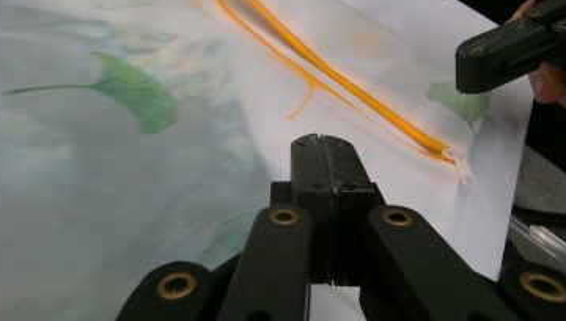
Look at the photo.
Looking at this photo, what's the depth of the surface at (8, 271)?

about 90 mm

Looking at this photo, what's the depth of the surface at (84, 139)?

about 125 mm

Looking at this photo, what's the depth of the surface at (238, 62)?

about 193 mm

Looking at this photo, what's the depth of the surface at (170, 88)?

about 164 mm

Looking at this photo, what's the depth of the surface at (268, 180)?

about 155 mm

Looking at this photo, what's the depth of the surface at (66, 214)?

about 107 mm

